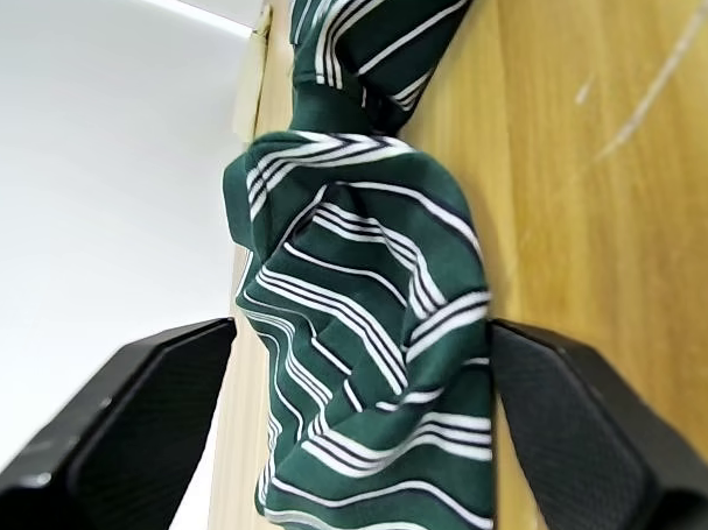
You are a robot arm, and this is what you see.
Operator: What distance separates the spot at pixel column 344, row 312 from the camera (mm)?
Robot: 146 mm
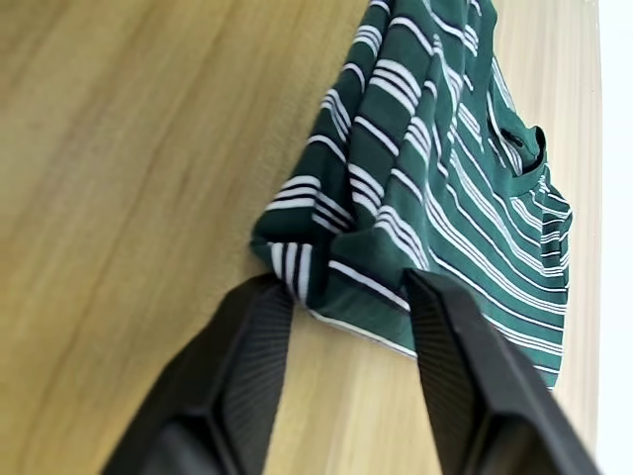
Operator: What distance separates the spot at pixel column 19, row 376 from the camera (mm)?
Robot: 82 mm
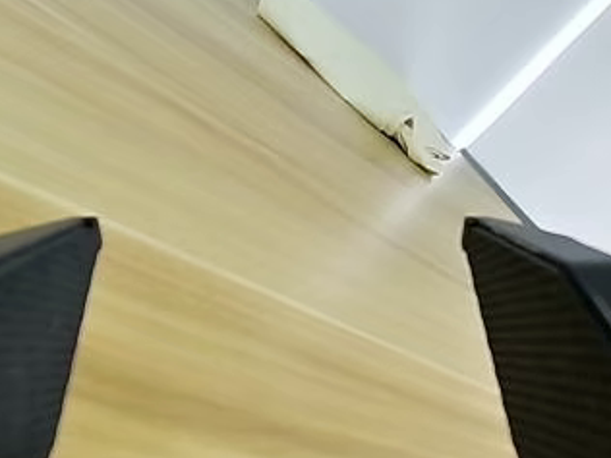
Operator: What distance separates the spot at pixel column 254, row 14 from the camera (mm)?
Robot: 568 mm
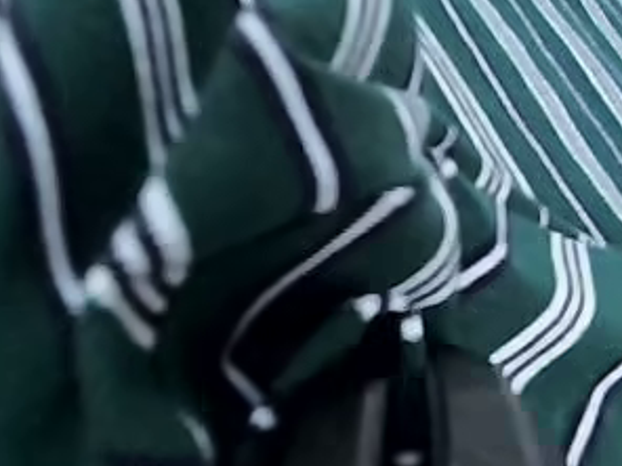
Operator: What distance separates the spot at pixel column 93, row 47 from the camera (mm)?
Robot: 97 mm
